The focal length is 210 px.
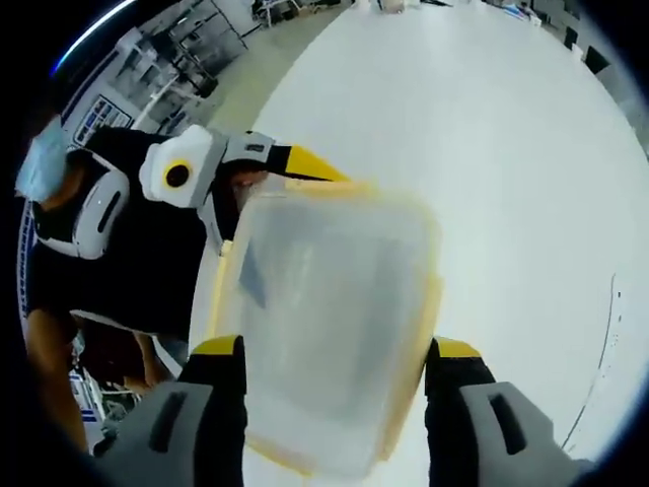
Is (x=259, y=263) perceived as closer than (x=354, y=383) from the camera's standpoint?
No

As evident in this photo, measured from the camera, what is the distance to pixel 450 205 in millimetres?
182

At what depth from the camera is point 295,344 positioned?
7.57 inches

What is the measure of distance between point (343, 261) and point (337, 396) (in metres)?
0.132

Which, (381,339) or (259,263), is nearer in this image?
(381,339)

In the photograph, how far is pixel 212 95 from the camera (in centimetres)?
222.2

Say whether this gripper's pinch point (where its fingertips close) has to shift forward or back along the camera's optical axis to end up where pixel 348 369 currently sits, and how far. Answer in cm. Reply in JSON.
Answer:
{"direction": "forward", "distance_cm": 4.4}

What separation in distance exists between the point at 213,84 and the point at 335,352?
392.9 cm

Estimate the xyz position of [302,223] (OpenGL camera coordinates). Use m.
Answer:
(-0.035, 0.024, -0.222)

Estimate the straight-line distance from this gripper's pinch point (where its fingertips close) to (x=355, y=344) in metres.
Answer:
0.058

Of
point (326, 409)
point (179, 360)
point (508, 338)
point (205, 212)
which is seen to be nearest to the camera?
point (508, 338)

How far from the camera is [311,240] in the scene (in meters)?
0.214

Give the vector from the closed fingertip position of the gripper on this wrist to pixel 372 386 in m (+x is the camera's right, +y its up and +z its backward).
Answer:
(0.022, -0.070, -0.034)

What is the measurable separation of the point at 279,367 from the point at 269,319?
53 mm

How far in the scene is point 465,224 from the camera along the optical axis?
173mm

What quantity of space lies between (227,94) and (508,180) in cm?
316.0

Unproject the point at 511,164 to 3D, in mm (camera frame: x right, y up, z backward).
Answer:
(199, 93, -168)

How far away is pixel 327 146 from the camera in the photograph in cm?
24.2

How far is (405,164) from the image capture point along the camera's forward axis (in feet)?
0.674

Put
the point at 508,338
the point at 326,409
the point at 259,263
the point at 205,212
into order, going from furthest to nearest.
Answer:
the point at 259,263, the point at 205,212, the point at 326,409, the point at 508,338

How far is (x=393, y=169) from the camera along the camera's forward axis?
208 mm

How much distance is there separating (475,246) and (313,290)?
0.517 feet

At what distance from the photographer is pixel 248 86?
1911 millimetres

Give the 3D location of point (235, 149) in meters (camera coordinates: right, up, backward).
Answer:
(-0.090, 0.087, -0.163)

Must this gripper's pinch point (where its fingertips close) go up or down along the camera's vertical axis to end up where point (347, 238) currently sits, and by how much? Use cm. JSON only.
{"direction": "up", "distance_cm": 6.3}

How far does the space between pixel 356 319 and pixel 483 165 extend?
20.7 centimetres

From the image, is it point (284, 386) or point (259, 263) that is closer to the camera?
point (284, 386)
